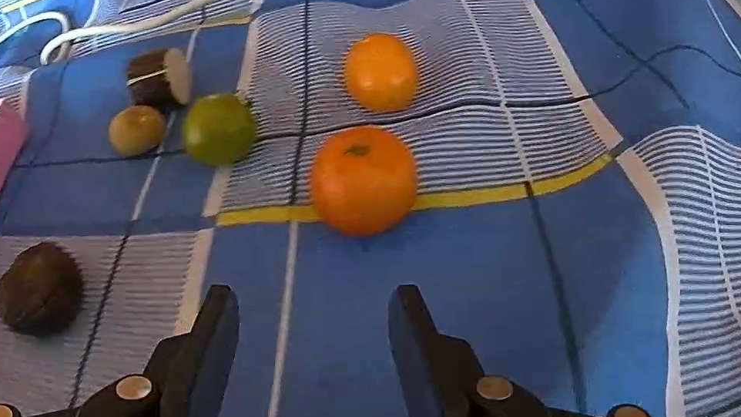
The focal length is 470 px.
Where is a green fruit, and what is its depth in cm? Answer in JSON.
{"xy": [218, 129], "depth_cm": 20.2}
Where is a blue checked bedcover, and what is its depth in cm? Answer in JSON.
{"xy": [708, 288], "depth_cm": 11.7}
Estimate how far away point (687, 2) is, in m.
0.199
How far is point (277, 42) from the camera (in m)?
0.268
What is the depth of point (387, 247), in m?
0.167
